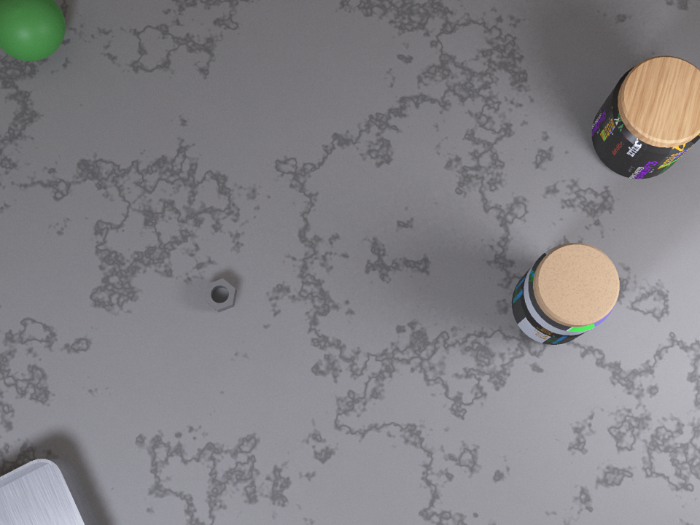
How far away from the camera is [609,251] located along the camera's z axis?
91.6 centimetres

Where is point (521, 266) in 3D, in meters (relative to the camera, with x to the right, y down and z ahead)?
(0.157, 0.004, 0.914)

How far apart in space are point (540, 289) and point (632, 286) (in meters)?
0.158

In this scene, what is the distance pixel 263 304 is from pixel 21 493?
269 mm

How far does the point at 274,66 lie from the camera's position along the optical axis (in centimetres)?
95.5

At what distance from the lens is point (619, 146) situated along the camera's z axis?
873 mm

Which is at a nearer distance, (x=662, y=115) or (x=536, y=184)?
(x=662, y=115)

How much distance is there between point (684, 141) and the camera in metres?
0.831

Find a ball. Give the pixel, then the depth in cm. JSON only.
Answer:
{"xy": [30, 28], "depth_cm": 90.1}

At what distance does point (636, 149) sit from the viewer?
33.63 inches

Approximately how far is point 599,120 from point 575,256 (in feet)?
0.555

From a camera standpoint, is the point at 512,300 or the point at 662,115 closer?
the point at 662,115

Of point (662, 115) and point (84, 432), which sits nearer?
point (662, 115)

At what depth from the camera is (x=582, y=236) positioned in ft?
3.015

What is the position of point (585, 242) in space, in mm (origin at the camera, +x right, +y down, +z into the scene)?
(217, -18, 918)

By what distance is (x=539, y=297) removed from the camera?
2.600ft

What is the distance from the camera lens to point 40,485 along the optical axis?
87.7 centimetres

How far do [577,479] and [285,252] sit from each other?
1.084 feet
